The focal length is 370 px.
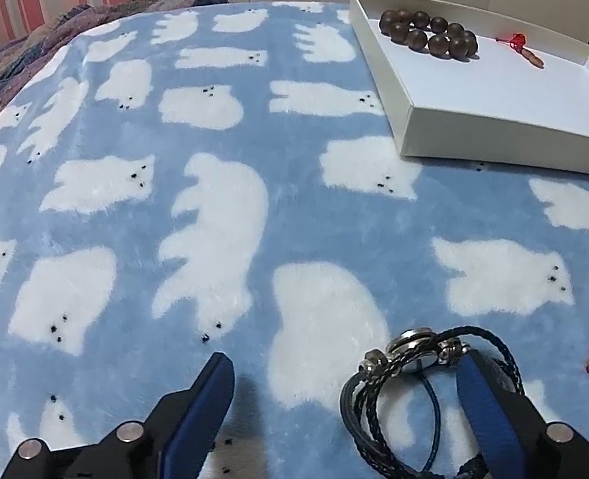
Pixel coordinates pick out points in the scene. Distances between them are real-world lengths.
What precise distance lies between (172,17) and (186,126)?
0.222 m

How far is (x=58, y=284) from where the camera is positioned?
0.151m

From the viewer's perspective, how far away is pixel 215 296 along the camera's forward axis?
5.91 inches

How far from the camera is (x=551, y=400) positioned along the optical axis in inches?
4.68

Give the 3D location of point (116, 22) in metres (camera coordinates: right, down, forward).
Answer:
(-0.221, -0.260, 0.359)

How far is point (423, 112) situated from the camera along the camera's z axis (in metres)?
0.177

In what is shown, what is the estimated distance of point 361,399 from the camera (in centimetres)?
12.1

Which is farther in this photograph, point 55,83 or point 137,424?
point 55,83

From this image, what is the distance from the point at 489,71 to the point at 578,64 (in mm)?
213

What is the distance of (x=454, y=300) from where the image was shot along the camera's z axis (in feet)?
0.490

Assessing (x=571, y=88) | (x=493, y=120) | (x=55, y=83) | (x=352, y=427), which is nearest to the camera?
(x=352, y=427)

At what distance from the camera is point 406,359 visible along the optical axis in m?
0.116

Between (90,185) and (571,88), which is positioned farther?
(571,88)

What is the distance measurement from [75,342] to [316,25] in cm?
33.0

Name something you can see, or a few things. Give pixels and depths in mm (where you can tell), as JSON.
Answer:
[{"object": "brown bead bracelet", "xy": [427, 28]}, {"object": "white tray", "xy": [544, 143], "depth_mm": 186}, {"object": "black braided bracelet", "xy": [405, 398]}, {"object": "small red charm", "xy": [521, 45], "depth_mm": 322}]

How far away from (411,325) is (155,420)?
4.10 inches

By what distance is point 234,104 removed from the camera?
23.2cm

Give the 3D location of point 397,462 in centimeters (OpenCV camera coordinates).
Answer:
(3.2, 7.3, 10.4)
